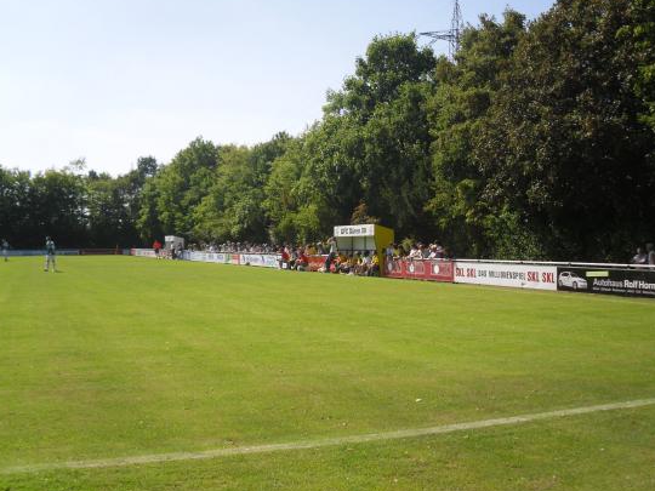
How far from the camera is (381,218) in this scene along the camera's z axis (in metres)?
54.0

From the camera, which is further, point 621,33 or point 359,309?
point 621,33

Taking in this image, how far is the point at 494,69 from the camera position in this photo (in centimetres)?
3734

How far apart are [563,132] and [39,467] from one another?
25.5m

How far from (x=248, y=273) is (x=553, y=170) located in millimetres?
19770

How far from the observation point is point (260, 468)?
5944 millimetres

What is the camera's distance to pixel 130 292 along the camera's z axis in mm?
24950

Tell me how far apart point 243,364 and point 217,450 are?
4377 mm

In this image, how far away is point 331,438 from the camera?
6.87m

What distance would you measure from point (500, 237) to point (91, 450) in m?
34.4

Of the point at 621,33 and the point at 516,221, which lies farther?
the point at 516,221

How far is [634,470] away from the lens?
578 centimetres

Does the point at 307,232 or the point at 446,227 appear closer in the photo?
the point at 446,227

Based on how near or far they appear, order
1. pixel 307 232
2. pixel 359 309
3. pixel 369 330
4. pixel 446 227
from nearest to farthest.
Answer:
pixel 369 330
pixel 359 309
pixel 446 227
pixel 307 232

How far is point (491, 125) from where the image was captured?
32.3m

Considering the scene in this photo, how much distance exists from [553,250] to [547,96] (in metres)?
8.65

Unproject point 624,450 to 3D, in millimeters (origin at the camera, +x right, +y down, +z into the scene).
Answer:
(2793, 1930, 6356)

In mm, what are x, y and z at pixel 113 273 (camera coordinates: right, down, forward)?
(-12547, 1633, 39758)

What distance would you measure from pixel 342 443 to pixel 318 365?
408cm

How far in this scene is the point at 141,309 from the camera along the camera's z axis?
62.2 feet

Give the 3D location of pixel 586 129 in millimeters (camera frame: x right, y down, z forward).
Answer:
(10162, -4569, 26332)

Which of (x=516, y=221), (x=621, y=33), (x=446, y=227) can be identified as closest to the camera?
(x=621, y=33)

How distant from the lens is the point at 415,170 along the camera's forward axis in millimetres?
48833
